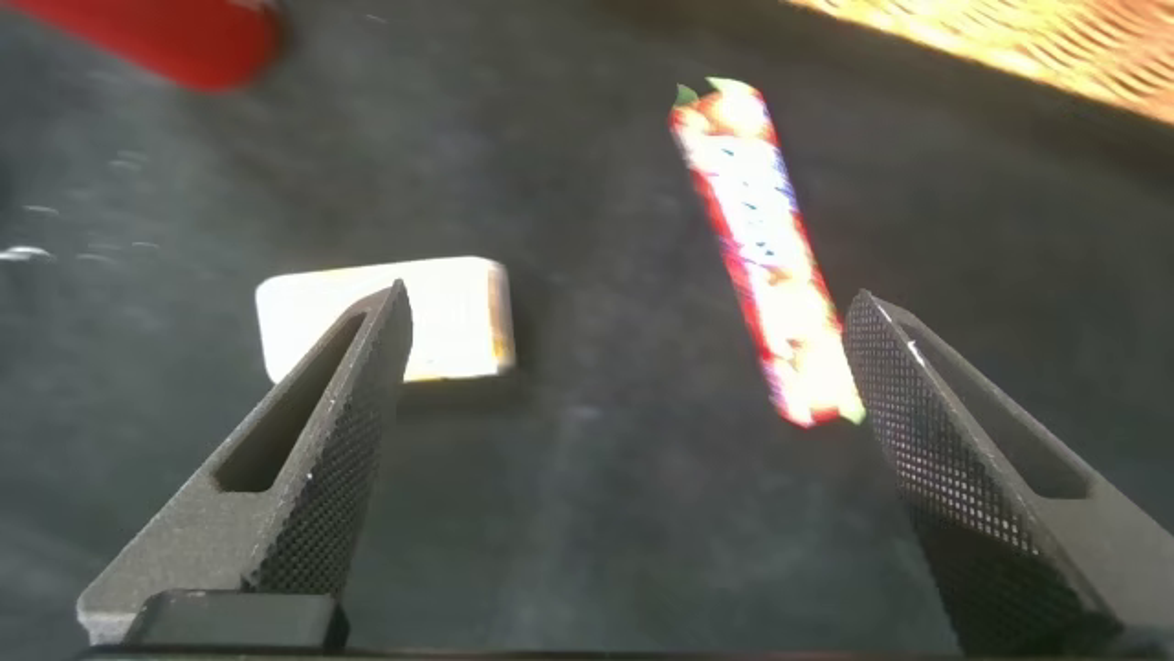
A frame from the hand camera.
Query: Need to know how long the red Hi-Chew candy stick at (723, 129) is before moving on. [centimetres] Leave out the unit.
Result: 12.7
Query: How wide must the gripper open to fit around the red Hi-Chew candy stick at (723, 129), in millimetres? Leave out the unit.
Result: 30
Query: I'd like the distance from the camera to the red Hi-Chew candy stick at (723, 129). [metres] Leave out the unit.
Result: 0.214
